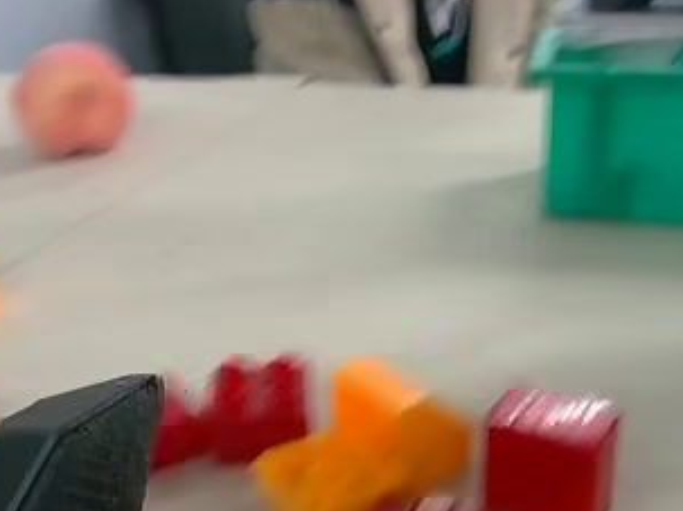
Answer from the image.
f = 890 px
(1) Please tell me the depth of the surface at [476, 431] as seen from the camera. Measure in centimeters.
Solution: Roughly 28.5 cm from the viewpoint.
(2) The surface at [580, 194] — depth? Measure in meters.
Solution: 0.459 m or so.
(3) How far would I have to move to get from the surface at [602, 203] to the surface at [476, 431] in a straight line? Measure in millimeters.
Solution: They're about 210 mm apart.
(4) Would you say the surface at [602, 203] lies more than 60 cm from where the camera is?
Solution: no
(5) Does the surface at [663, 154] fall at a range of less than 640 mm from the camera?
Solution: yes
